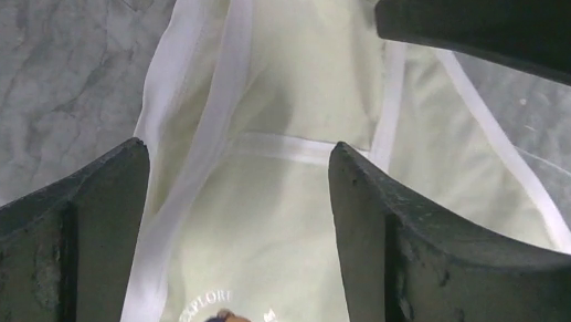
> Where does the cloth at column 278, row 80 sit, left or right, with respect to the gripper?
right
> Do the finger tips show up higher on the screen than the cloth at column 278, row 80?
nope
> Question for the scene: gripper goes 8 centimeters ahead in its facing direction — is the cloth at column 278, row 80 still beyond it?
nope
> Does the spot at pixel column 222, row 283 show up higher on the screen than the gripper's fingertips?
nope
